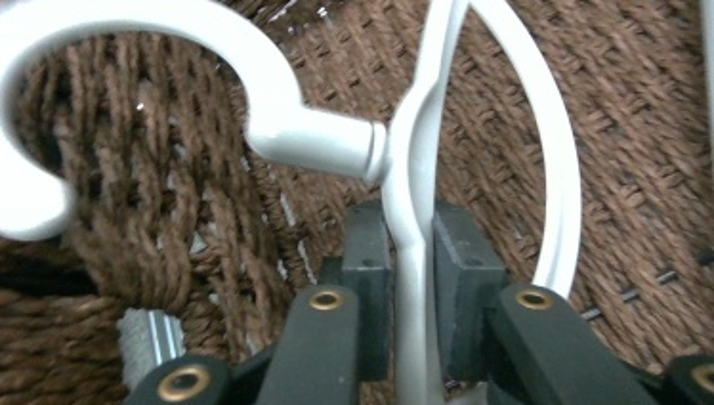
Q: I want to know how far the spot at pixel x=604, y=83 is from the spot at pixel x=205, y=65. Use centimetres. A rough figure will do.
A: 16 cm.
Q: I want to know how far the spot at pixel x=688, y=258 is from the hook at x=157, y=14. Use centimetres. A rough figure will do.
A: 16 cm.
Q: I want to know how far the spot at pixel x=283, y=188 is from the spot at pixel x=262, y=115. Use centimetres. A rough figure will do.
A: 11 cm.
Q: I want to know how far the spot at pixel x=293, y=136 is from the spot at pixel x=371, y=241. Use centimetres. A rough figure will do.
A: 3 cm.
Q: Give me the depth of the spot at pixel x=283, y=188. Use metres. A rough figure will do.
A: 0.18 m.
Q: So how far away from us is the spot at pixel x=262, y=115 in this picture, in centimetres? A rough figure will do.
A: 7 cm.
